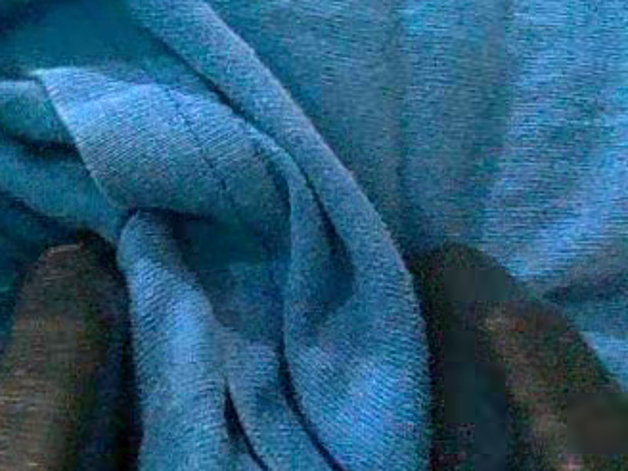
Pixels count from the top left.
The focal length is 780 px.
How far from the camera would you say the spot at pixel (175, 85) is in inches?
3.6 inches.
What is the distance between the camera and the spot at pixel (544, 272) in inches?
4.3 inches.
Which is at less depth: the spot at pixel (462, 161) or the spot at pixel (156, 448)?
The spot at pixel (156, 448).
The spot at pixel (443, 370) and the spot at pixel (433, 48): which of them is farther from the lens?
The spot at pixel (433, 48).
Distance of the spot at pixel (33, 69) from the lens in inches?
3.7 inches.
